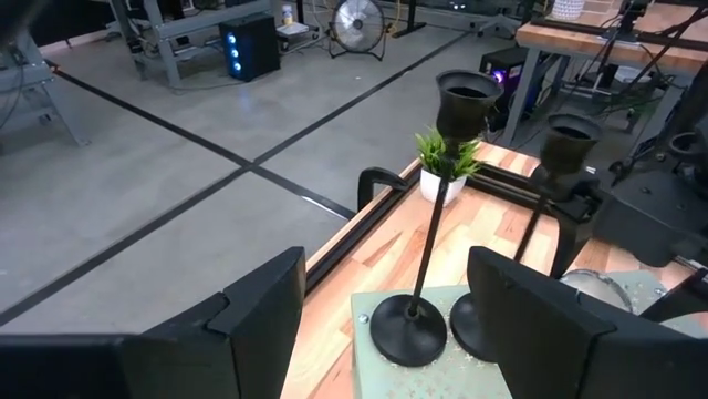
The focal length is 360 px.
- Tell me how far into the scene the spot at pixel column 241, row 40 sits, measured from the camera. (in m)
- I'd say 3.29 m.
- Kindly provide the distance between the spot at pixel column 367, row 49 and the spot at pixel column 254, row 102. (in m)
- Roughly 1.61 m in a straight line.
- Between the spot at pixel column 367, row 49 and the spot at pixel column 254, row 102, which is at greater depth?
- The spot at pixel column 367, row 49 is further away.
- is the spot at pixel column 403, row 153 nearer to camera compared to the spot at pixel column 239, row 324
- no
